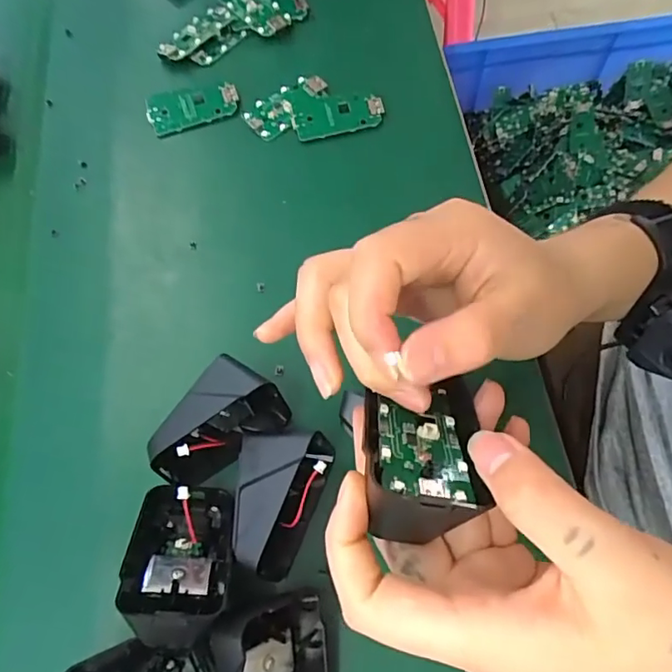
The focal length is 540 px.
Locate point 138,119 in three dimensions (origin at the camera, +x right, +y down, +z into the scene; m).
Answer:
(-0.141, -0.155, 0.386)

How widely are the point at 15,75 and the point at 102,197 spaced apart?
164 mm

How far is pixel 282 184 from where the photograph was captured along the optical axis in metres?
0.364

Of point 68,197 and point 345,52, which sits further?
point 345,52

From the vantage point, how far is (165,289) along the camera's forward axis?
337 millimetres

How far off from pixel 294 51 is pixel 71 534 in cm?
35.9

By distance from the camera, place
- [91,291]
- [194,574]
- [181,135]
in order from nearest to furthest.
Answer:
1. [194,574]
2. [91,291]
3. [181,135]

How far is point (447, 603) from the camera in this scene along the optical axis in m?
0.165

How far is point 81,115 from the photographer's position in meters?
0.395

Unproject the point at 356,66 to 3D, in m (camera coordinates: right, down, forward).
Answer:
(0.015, -0.195, 0.391)

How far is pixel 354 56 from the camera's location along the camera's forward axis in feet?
1.316

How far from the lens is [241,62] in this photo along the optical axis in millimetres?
401

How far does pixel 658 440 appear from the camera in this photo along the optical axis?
13.35 inches

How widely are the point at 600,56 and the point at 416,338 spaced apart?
0.814 m

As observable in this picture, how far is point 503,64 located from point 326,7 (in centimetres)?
45.3

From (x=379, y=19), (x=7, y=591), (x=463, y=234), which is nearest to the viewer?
(x=463, y=234)

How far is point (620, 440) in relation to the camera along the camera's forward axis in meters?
0.355

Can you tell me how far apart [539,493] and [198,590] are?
159 millimetres

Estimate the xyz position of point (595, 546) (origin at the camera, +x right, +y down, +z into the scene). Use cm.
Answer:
(7.2, 5.9, 15.0)

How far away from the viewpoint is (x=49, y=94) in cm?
40.4

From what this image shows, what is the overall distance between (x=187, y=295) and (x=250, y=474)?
0.132 m

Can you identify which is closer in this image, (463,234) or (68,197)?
(463,234)

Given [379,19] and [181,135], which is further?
[379,19]
